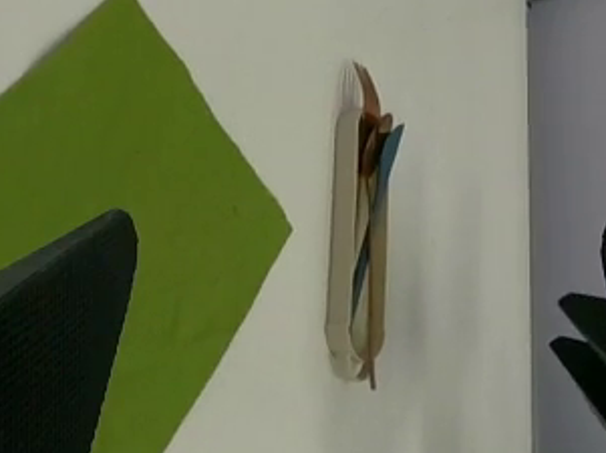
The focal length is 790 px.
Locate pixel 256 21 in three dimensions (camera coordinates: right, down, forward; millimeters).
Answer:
(-32, -142, 539)

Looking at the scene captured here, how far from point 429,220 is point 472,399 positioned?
0.175 metres

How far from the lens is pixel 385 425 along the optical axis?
62.6 cm

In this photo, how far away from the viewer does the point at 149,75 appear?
457mm

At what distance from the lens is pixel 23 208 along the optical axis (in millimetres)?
388

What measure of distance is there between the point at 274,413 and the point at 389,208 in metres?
0.207

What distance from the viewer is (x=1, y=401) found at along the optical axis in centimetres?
10.2

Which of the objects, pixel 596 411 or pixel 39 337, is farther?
pixel 596 411

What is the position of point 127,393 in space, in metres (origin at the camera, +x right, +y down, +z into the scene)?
(-0.090, 0.085, 0.433)

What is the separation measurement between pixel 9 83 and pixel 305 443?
0.301 m

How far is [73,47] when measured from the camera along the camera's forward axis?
41.6 centimetres

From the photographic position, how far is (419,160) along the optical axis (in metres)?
0.707

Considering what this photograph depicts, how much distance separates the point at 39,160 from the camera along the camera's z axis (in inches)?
15.60

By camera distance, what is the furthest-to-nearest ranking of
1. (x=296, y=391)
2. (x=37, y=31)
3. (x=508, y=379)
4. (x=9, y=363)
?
(x=508, y=379) → (x=296, y=391) → (x=37, y=31) → (x=9, y=363)

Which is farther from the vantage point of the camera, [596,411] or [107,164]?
[596,411]

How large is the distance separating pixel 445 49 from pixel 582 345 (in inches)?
12.98

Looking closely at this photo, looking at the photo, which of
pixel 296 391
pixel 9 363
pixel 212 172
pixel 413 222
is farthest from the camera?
pixel 413 222

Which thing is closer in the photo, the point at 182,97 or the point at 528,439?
the point at 182,97

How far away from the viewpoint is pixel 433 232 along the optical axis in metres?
0.716

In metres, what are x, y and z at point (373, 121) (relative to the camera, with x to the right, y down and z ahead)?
(0.056, -0.083, 0.617)

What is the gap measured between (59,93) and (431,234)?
39.4cm

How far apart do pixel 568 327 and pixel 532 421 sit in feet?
0.478

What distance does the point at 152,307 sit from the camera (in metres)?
0.449
